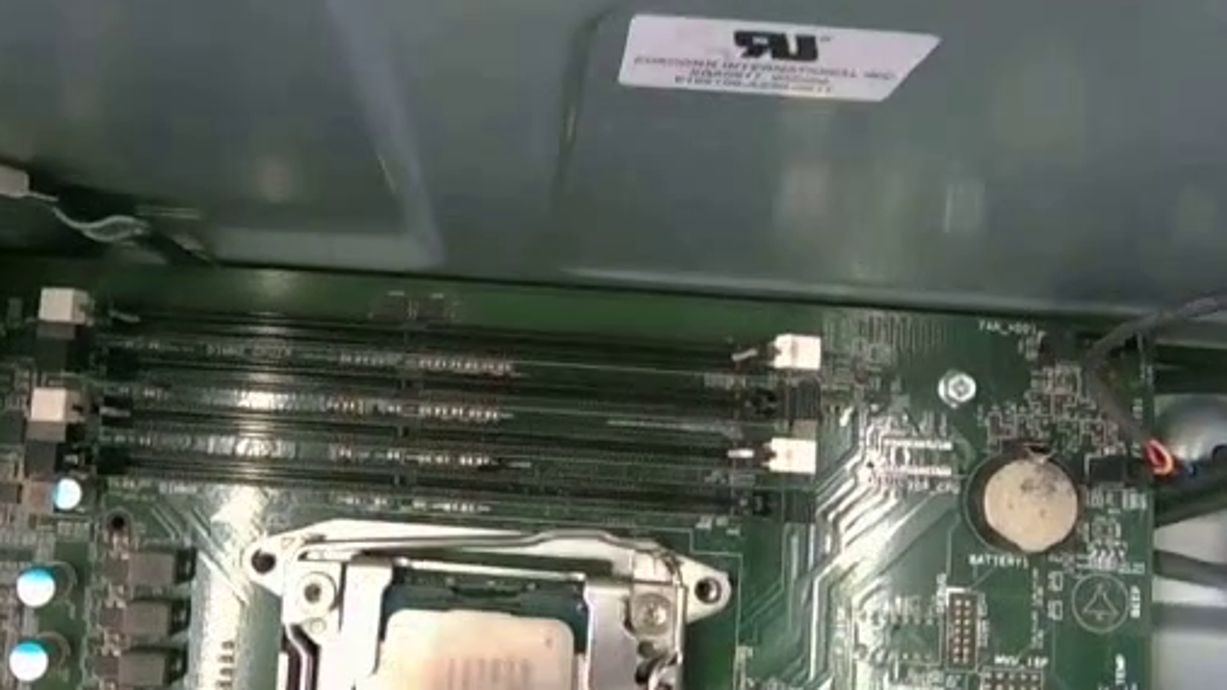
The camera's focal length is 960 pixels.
Quick one: depth of the coin battery? -> ~19.9 cm.
